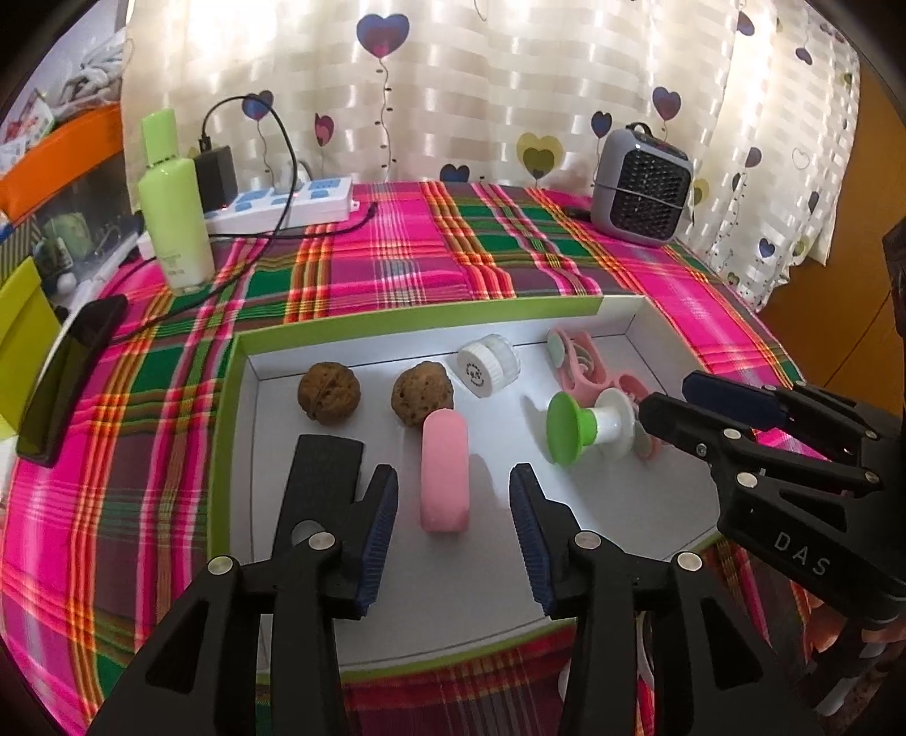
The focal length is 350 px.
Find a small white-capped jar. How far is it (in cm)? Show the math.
Pixel: (488, 366)
Edge pixels: (471, 342), (502, 388)
Apparent size = √((502 − 471)² + (388 − 342)²) = 55 px
True size ≈ 2.6 cm
Depth = focal length × true size ÷ apparent size = 350 × 2.6 ÷ 55 = 16.5 cm
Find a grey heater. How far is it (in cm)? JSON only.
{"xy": [642, 183], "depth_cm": 28.3}
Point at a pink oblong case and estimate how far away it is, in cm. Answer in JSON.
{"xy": [444, 472], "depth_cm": 12.3}
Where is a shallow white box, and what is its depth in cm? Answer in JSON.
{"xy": [396, 599], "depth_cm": 11.1}
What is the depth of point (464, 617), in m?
0.109
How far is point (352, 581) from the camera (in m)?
0.067
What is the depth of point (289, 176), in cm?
38.7
